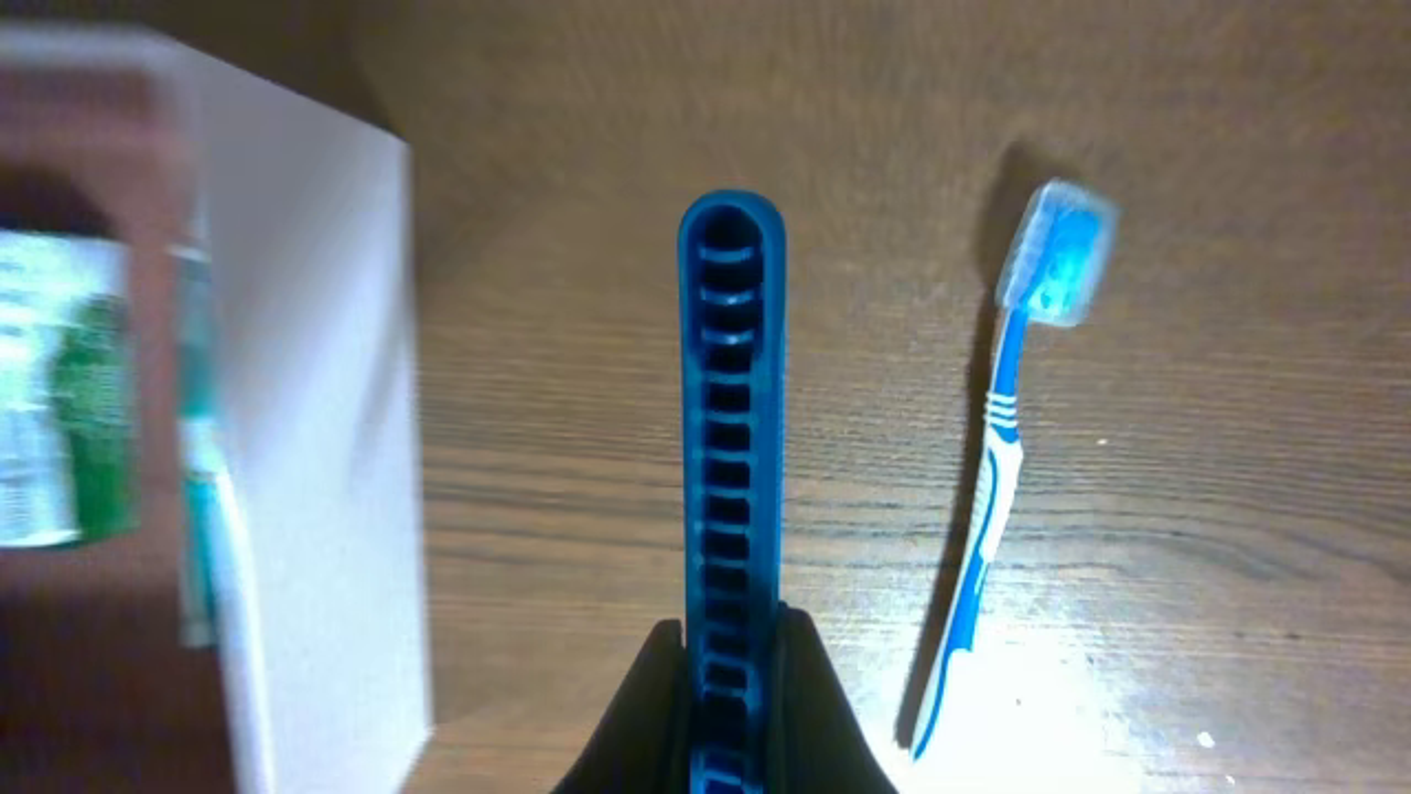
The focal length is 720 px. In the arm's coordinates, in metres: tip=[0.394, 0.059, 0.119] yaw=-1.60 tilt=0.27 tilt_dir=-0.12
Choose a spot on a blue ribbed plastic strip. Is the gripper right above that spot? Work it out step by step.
Blue ribbed plastic strip: at (733, 228)
Going straight down, the gripper lands at: (697, 658)
Gap right in the image ≈ 0.004 m
Gap up in the image ≈ 0.056 m
Image right, in the arm's axes = (cos(yaw), sin(yaw)) = (cos(-1.60), sin(-1.60)) = (-0.029, -1.000)
Image up, in the arm's axes = (-sin(yaw), cos(yaw)) = (1.000, -0.029)
Move = gap right × image right + gap up × image up = 0.004 × (-0.029, -1.000) + 0.056 × (1.000, -0.029) = (0.056, -0.006) m
Goal = tip + move = (0.394, 0.059) + (0.056, -0.006) = (0.450, 0.053) m
Distance to move = √(0.056² + (-0.006)²) = 0.056 m
Lined up (within 0.02 m)? 0.056 ≥ 0.02, so no
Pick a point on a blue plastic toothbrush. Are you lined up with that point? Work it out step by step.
Blue plastic toothbrush: at (1061, 245)
Going straight down, the gripper lands at: (697, 658)
Gap right in the image ≈ 0.103 m
Gap up in the image ≈ 0.059 m
Image right, in the arm's axes = (cos(yaw), sin(yaw)) = (cos(-1.60), sin(-1.60)) = (-0.029, -1.000)
Image up, in the arm's axes = (-sin(yaw), cos(yaw)) = (1.000, -0.029)
Move = gap right × image right + gap up × image up = 0.103 × (-0.029, -1.000) + 0.059 × (1.000, -0.029) = (0.056, -0.105) m
Goal = tip + move = (0.394, 0.059) + (0.056, -0.105) = (0.450, -0.046) m
Distance to move = √(0.056² + (-0.105)²) = 0.119 m
Lined up (within 0.02 m)? 0.119 ≥ 0.02, so no
